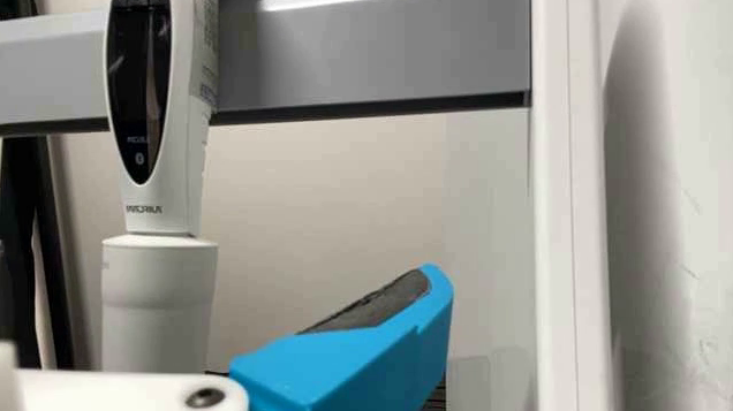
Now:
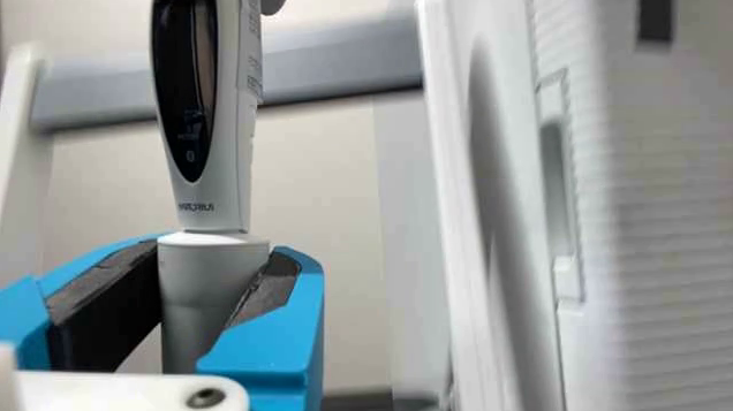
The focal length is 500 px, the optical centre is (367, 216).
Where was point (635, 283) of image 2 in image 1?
out of view
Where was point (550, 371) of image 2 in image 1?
out of view
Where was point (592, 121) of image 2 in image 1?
out of view
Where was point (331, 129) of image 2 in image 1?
hidden
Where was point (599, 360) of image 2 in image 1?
out of view
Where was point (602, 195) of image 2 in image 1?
out of view
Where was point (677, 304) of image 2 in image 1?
out of view
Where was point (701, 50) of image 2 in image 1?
out of view
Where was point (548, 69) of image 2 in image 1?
out of view
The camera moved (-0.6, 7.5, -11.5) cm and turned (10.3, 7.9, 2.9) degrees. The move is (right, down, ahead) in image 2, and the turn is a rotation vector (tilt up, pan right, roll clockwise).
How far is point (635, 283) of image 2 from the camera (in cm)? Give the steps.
Match in image 1: out of view, so can't triangulate
Depth ≈ 22.5 cm
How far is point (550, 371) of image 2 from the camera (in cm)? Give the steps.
Match in image 1: out of view, so can't triangulate
Depth ≈ 26.9 cm
